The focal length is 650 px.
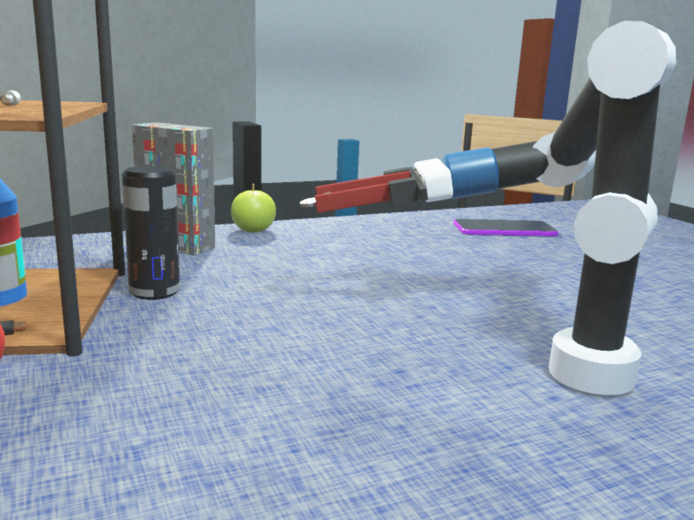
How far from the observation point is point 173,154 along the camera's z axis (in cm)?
81.1

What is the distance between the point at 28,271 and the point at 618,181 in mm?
615

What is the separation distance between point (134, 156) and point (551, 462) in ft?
2.09

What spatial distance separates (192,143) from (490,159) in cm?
37.3

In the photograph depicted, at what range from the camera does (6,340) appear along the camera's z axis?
556 mm

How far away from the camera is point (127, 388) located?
1.642ft

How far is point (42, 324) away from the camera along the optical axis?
59.0cm

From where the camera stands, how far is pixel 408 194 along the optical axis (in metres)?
0.62

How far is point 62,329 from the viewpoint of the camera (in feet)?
1.91

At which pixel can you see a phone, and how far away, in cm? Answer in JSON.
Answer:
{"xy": [505, 227], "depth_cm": 101.8}

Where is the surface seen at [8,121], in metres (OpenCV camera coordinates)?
(-0.257, -0.105, 0.493)

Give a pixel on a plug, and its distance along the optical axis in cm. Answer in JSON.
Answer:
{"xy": [9, 98], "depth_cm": 59.5}

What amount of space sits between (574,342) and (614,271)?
0.229 feet

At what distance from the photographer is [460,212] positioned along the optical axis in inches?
45.07

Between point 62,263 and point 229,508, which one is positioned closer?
point 229,508

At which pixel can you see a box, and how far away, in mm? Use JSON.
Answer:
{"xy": [191, 176], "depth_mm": 808}

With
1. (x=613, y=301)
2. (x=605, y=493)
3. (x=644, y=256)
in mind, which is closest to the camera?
(x=605, y=493)

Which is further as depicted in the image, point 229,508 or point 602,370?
point 602,370

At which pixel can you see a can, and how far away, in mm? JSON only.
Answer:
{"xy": [151, 231], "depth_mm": 657}

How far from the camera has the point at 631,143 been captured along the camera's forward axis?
472mm

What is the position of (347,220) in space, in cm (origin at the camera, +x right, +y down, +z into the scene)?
(0.1, -6.4, 105.5)
